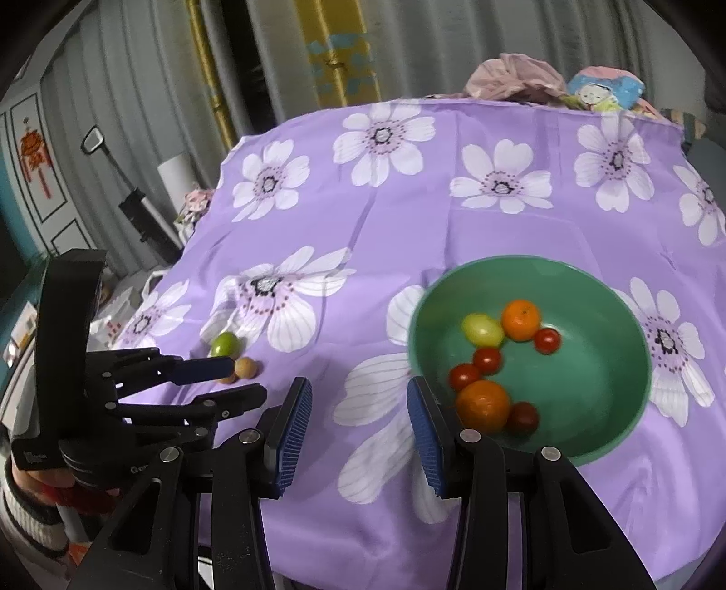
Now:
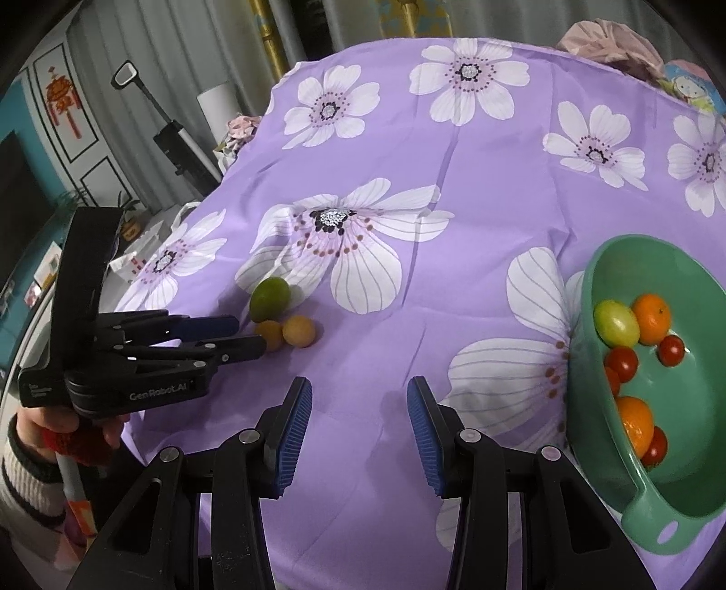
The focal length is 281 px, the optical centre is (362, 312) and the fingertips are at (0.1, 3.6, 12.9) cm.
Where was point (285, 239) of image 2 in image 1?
[234, 304]
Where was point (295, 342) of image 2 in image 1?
[245, 376]
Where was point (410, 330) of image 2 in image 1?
[320, 360]
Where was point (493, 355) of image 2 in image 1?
[375, 369]
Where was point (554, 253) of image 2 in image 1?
[425, 287]
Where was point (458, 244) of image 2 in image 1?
[354, 293]
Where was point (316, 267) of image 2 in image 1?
[257, 322]
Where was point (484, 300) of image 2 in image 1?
[371, 331]
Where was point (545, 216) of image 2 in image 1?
[432, 257]
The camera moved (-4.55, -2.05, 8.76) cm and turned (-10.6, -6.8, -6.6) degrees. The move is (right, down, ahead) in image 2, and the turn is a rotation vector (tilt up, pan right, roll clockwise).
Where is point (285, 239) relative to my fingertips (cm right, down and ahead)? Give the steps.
Same point in image 1: (234, 304)
Lens distortion: too large to triangulate
Depth ≈ 27.5 cm
Right of the camera ≈ -7.9 cm
Down from the camera ≈ -7.5 cm
Offset = (right, down, depth) − fingertips = (-7.9, -7.5, 27.5) − (0.1, 3.6, 12.9) = (-8.0, -11.1, 14.6) cm
Between the fingers? no
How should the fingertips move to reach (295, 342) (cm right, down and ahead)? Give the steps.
Same point in image 1: (245, 376)
Lens distortion: too large to triangulate
Depth ≈ 20.3 cm
Right of the camera = (x − centre x) × depth / focal length = (295 − 362) × 20.3 / 281 = -4.8 cm
Down from the camera = (y − centre y) × depth / focal length = (342 − 312) × 20.3 / 281 = 2.2 cm
Offset = (right, down, depth) − fingertips = (-4.8, 2.2, 20.3) − (0.1, 3.6, 12.9) = (-4.9, -1.4, 7.4) cm
Between the fingers? no
